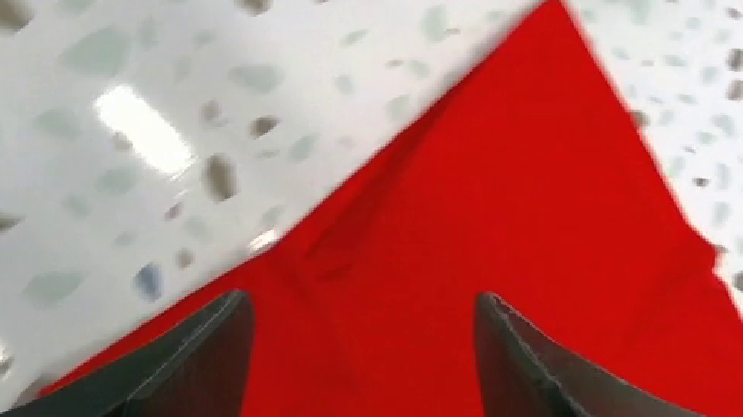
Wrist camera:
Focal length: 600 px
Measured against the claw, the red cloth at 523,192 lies right.
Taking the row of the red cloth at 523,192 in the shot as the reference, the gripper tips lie below it.
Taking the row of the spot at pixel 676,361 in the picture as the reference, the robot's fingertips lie above it.
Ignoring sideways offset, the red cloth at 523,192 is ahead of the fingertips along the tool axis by 14.7 centimeters.
